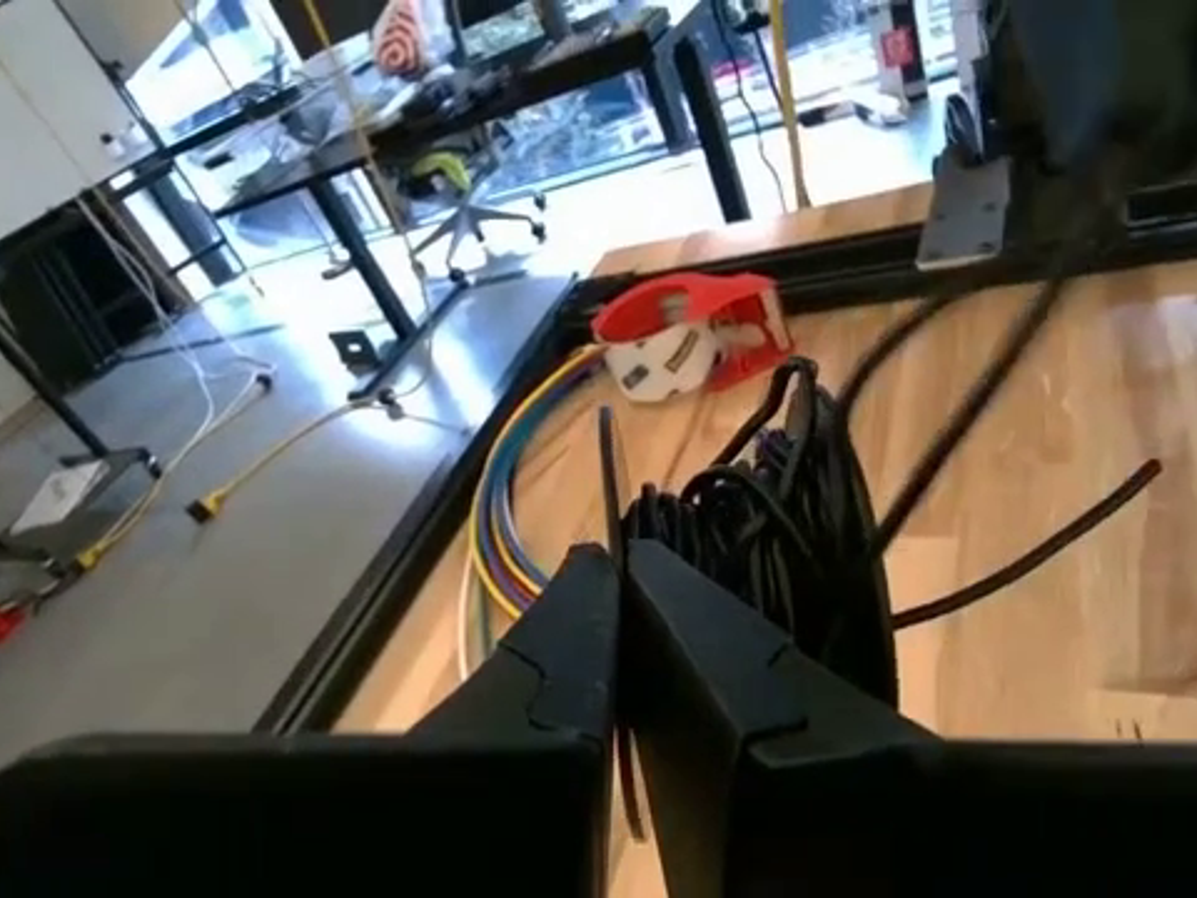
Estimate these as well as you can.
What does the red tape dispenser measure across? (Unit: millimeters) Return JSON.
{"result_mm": 121}

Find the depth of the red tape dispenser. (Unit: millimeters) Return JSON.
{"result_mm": 551}

